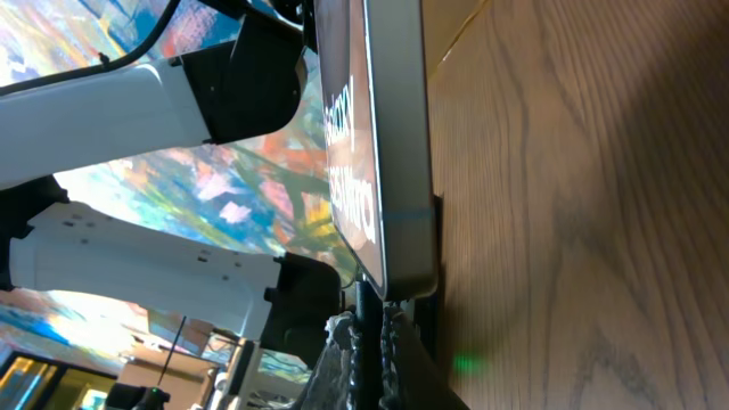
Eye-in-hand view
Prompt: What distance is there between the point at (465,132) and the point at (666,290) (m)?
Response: about 0.34 m

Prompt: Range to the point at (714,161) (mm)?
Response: about 197 mm

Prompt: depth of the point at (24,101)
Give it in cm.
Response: about 23 cm

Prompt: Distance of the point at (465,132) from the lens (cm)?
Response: about 50 cm

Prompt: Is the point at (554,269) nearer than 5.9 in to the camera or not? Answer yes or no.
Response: no

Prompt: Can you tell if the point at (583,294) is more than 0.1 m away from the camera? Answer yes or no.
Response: yes

